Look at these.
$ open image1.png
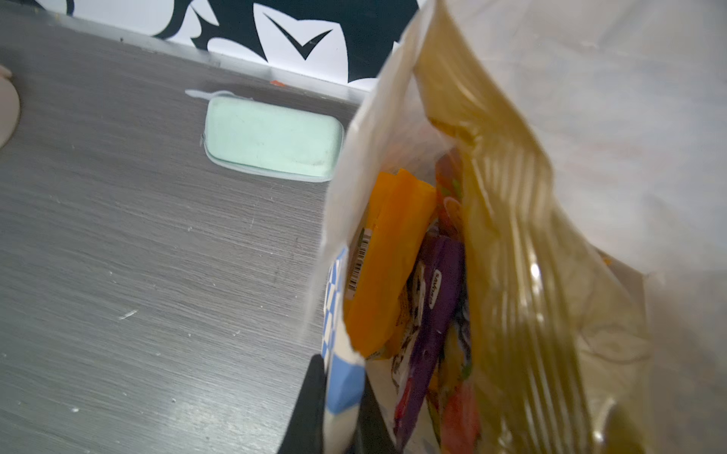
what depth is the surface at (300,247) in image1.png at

approximately 32.5 cm

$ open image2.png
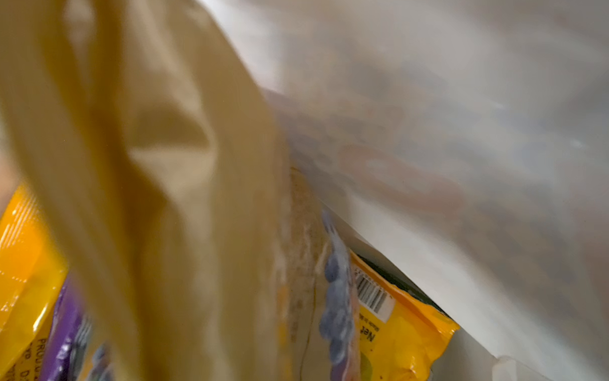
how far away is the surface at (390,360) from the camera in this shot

approximately 21.0 cm

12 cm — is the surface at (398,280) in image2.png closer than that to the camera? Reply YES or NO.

NO

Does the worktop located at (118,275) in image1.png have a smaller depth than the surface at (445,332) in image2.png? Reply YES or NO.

NO

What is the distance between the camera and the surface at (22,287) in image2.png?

approximately 14.2 cm

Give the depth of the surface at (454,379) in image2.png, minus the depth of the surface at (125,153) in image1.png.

-11.6 cm

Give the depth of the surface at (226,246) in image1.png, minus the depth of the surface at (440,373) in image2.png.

9.0 cm

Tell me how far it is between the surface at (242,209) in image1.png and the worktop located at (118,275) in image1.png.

approximately 17.6 cm

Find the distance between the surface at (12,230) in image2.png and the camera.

approximately 14.5 cm

